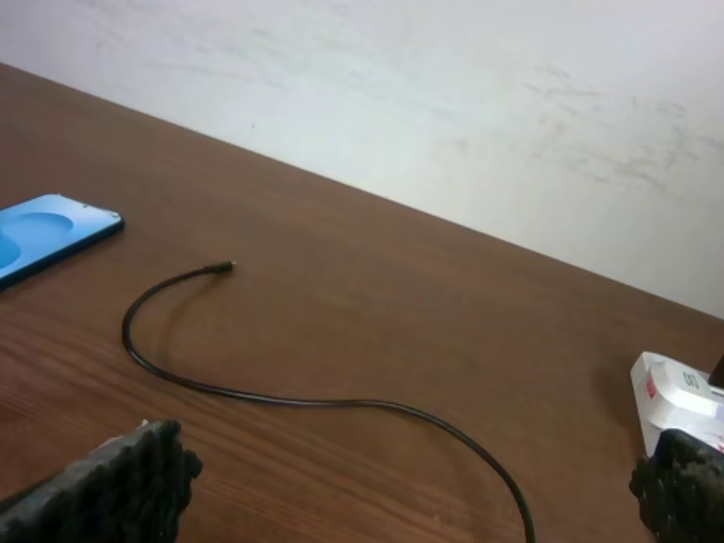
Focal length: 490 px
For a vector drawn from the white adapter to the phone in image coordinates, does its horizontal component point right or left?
Left.
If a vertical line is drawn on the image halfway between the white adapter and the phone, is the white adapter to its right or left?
Right.
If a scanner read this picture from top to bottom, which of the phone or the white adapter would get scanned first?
The phone.
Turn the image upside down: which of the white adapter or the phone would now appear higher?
The white adapter.
